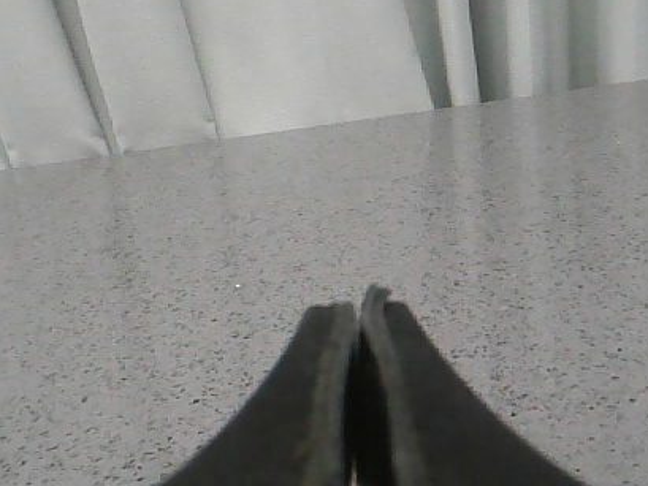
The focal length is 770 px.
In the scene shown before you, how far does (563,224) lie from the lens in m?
0.417

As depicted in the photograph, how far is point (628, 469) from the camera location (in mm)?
241

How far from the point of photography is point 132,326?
1.242ft

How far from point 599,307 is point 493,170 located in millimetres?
199

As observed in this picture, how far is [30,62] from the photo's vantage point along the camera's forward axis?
0.651 metres

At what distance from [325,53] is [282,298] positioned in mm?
341

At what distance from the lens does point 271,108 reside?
2.250 feet

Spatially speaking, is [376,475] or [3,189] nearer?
[376,475]

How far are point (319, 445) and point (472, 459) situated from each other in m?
0.015

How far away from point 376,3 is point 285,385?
0.600 meters

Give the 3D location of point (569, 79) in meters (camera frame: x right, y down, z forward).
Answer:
(0.234, -0.155, 0.724)

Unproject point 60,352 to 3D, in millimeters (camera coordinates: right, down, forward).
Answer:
(-119, 49, 366)

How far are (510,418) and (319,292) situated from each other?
0.128 metres

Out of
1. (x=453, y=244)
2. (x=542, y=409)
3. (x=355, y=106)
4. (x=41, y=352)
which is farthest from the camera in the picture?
(x=355, y=106)

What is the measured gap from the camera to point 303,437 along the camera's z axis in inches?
3.14

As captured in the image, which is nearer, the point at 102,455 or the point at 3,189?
the point at 102,455

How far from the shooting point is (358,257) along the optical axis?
0.414 metres

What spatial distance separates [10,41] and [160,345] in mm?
402

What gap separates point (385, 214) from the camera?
466 millimetres

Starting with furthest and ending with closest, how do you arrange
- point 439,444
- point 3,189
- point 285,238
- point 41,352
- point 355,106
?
point 355,106 > point 3,189 > point 285,238 > point 41,352 > point 439,444

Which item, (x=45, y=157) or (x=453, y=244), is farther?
(x=45, y=157)

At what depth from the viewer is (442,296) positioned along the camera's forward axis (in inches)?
14.15

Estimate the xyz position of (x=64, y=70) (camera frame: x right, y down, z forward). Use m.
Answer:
(-0.219, -0.146, 0.656)
